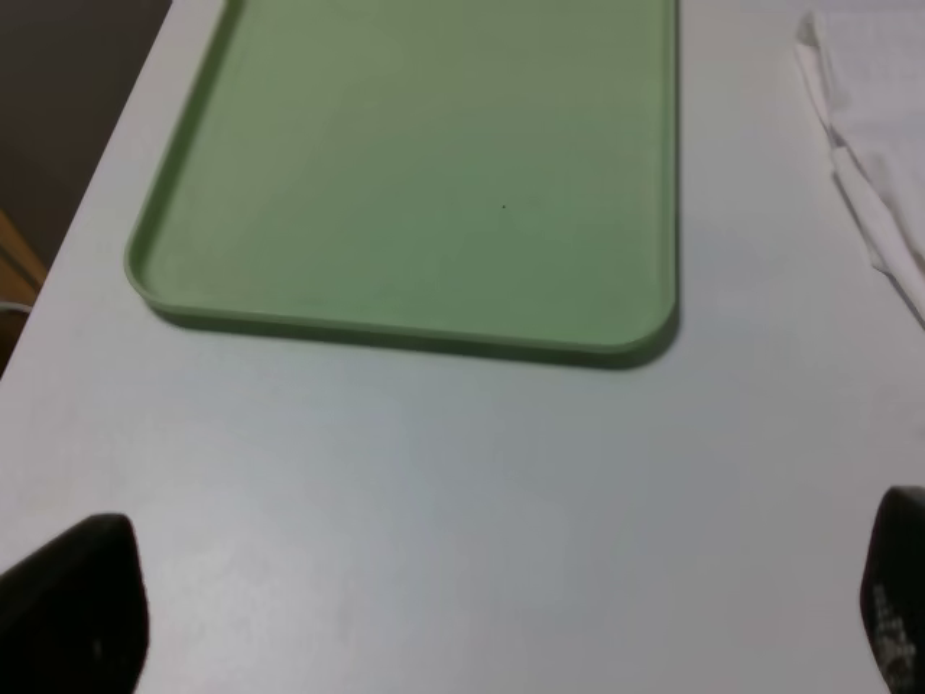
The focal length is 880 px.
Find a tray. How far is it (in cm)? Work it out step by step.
Pixel: (418, 174)
Endpoints: (155, 181), (677, 183)
Span in the image = √((677 - 155)² + (183 - 181)²) = 522 px
Actual span ≈ 26.8 cm
Distance from the camera = focal length · actual span / span in the image = 880 · 26.8 / 522 = 45.2 cm
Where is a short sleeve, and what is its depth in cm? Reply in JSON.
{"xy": [876, 143], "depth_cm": 46.9}
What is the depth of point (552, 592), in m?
0.351
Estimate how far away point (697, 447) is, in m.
0.383
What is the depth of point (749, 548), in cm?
35.9
